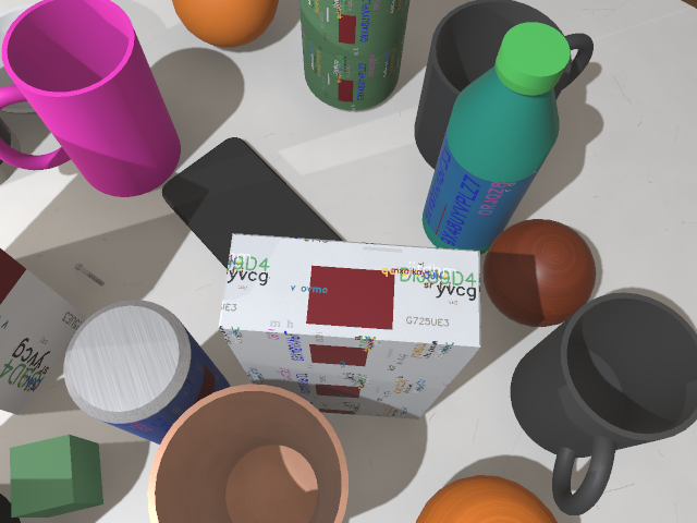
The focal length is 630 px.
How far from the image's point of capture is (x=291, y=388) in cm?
31.9

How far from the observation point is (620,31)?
505mm

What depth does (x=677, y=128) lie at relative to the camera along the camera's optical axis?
1.546 feet

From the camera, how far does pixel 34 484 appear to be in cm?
32.6

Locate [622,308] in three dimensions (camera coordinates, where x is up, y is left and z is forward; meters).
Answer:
(-0.025, -0.145, 0.333)

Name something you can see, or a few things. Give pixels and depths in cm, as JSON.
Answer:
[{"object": "mug", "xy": [98, 117], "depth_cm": 35.6}, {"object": "can", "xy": [138, 368], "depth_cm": 26.1}, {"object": "block", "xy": [54, 477], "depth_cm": 32.8}]

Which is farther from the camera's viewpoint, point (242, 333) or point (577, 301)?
point (577, 301)

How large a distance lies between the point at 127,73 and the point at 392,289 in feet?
0.711

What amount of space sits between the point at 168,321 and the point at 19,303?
4.68 inches

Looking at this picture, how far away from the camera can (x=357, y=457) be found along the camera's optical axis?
37.8 centimetres

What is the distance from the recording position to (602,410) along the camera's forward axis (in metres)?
0.388

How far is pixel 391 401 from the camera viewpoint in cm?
33.5

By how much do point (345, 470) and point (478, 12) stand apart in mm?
297

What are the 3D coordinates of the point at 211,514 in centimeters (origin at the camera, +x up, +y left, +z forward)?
(-13.3, 7.2, 33.2)

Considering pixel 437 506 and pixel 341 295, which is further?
pixel 437 506

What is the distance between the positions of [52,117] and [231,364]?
178mm

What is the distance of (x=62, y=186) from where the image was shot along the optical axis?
44.2cm

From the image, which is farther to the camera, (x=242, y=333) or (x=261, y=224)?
(x=261, y=224)
